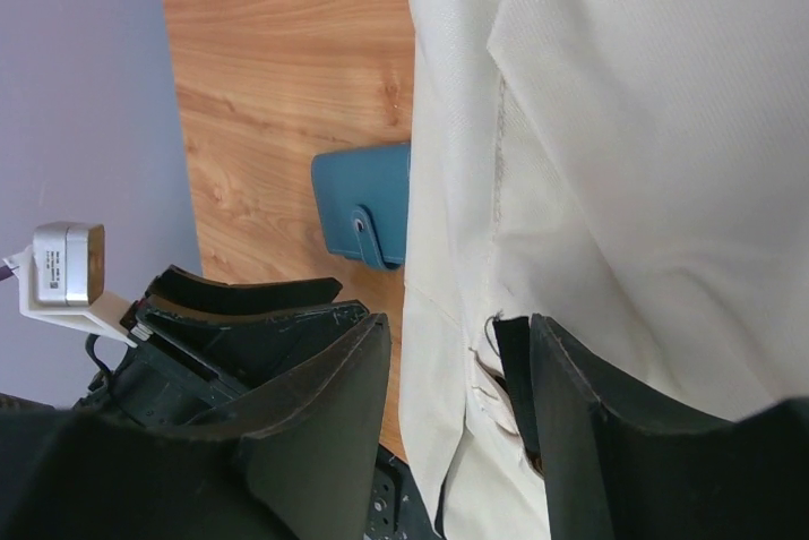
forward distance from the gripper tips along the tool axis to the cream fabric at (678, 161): 1.6 cm
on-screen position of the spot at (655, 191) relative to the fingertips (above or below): Above
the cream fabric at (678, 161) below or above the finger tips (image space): Above
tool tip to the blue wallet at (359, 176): 19.3 cm
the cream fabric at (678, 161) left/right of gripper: Right
